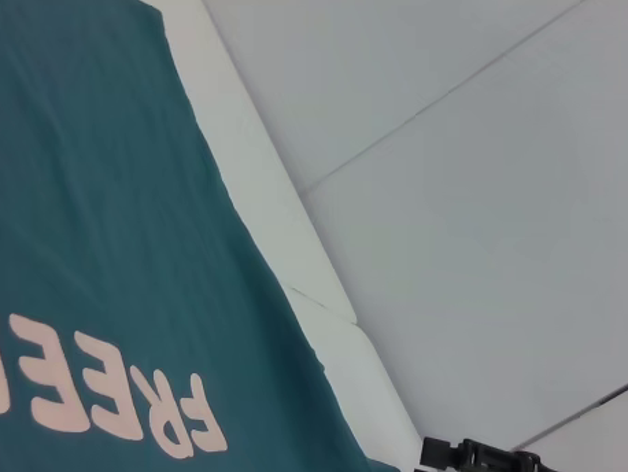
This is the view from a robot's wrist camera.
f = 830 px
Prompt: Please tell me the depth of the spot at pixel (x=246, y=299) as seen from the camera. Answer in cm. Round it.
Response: 60

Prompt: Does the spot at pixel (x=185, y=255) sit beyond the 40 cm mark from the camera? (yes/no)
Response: yes

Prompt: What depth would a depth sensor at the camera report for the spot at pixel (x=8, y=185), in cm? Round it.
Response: 40

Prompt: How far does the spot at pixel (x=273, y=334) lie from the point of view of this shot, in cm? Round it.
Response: 60

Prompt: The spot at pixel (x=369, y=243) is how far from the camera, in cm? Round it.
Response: 95

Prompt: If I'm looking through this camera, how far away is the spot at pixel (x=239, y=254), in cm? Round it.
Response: 64

